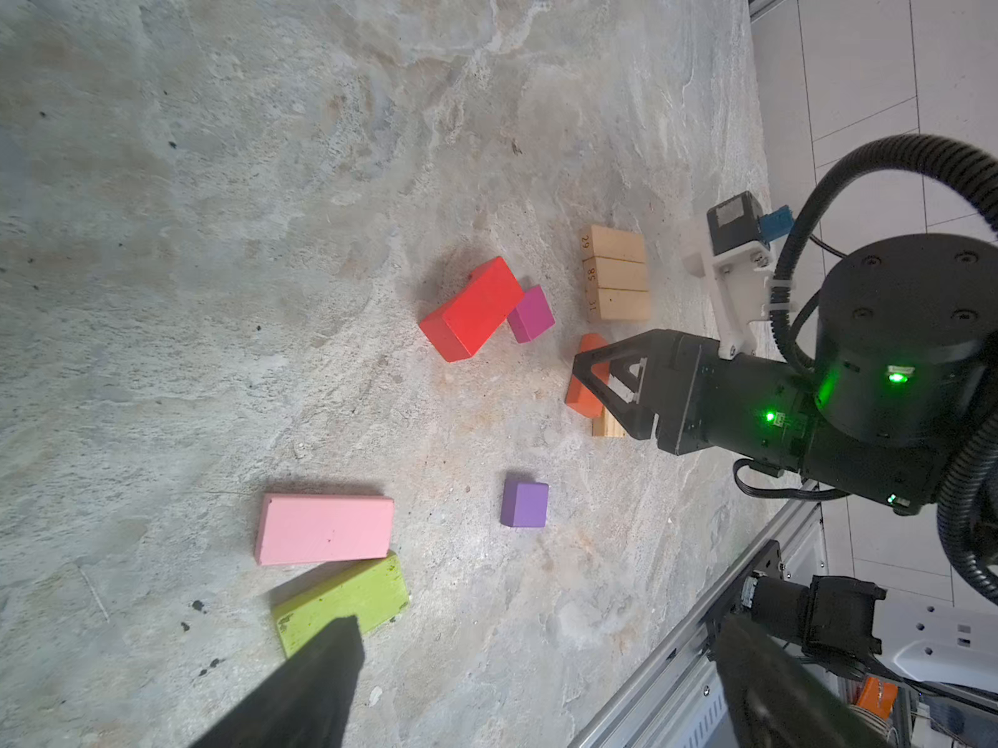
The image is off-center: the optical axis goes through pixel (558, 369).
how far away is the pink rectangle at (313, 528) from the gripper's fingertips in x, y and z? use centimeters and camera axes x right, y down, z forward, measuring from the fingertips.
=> -10.9, 0.8, 10.9
